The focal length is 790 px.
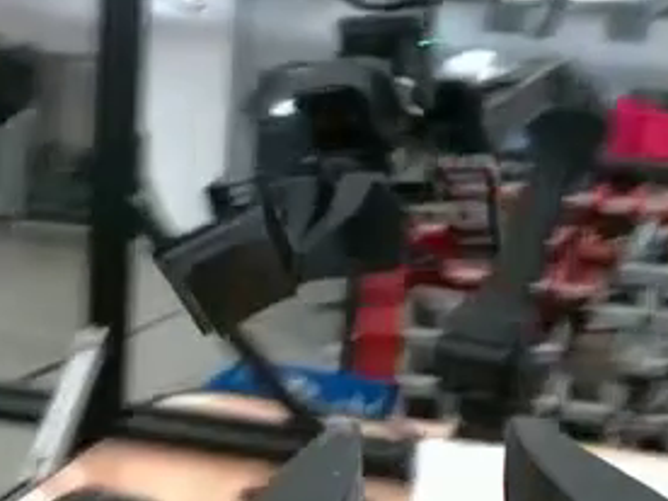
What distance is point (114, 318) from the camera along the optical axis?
0.742 metres

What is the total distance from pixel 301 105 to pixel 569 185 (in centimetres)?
38.3

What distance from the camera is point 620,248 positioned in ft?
7.059

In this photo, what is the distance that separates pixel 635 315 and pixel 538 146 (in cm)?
149.8

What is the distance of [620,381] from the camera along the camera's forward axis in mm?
2182

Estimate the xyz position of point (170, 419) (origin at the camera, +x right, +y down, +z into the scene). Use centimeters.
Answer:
(-16.4, 17.1, 78.3)

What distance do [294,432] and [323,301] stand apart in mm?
2070

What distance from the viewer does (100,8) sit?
2.332 ft

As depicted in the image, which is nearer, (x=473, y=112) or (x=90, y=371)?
(x=473, y=112)

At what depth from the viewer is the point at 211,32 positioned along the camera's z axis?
204.54 inches

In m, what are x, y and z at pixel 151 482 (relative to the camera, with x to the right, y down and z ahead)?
(-0.157, 0.200, 0.663)

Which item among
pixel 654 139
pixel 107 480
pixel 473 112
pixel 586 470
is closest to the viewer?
pixel 586 470

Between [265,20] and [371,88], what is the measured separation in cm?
501.1

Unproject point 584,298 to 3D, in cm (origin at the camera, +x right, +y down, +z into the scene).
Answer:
(70.0, 13.7, 217.6)

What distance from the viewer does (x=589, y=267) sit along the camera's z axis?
2204mm

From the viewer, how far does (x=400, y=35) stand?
49.5cm

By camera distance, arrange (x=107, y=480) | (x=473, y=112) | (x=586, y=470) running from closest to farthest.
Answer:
1. (x=586, y=470)
2. (x=473, y=112)
3. (x=107, y=480)

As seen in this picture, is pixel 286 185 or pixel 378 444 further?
pixel 378 444

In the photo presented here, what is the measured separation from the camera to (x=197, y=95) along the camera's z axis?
17.140 feet

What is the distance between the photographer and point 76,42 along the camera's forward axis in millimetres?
4997

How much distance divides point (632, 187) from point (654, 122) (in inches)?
7.19

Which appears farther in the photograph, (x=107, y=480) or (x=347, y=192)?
(x=107, y=480)

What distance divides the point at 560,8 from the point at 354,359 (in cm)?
318.4
